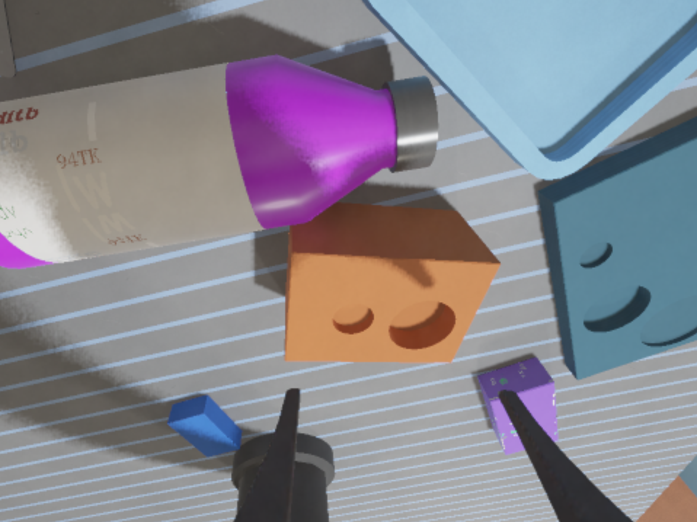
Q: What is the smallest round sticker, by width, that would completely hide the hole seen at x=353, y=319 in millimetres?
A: 18
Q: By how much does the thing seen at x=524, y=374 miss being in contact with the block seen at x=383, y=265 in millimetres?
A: 94
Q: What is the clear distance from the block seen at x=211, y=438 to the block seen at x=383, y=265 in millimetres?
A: 107
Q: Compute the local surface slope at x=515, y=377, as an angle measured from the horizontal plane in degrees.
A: 90
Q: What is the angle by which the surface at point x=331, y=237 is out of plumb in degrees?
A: 0
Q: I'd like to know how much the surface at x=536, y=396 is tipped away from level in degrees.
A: 1
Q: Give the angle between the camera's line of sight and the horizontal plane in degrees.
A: 55
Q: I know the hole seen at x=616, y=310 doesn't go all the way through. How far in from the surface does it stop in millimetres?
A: 9
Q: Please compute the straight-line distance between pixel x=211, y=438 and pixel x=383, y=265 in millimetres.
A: 205
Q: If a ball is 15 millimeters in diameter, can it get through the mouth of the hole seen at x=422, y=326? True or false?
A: true
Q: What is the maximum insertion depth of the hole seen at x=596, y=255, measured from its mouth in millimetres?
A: 4
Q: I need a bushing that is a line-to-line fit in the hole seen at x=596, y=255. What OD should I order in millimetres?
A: 17
